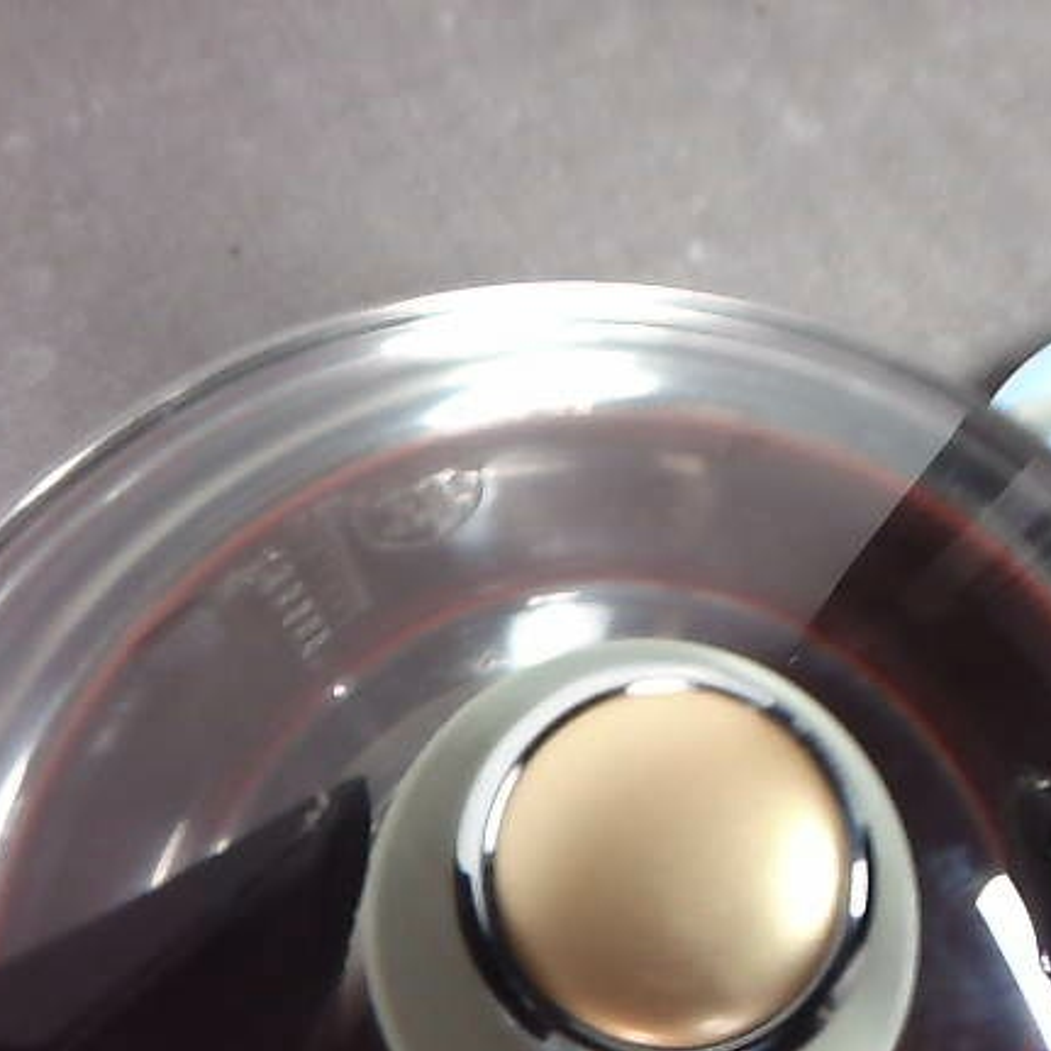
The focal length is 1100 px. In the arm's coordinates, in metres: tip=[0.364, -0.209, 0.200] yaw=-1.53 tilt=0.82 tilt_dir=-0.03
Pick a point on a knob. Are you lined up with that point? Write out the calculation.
Knob: at (669, 881)
Where the gripper would land, going straight down: (690, 810)
Gap right in the picture ≈ -0.002 m
Gap up in the picture ≈ -0.010 m
Picture right, in the arm's axes = (cos(yaw), sin(yaw)) = (cos(-1.53), sin(-1.53)) = (0.041, -0.999)
Picture up, in the arm's axes = (-sin(yaw), cos(yaw)) = (0.999, 0.041)
Move = gap right * picture right + gap up * picture up = -0.002 * (0.041, -0.999) + (-0.010) * (0.999, 0.041) = (-0.010, 0.002) m
New position = tip + move = (0.364, -0.209) + (-0.010, 0.002) = (0.354, -0.207) m
Distance to move = sqrt((-0.010)^2 + 0.002^2) = 0.010 m
Lined up (within 0.02 m)? 0.010 < 0.02, so yes
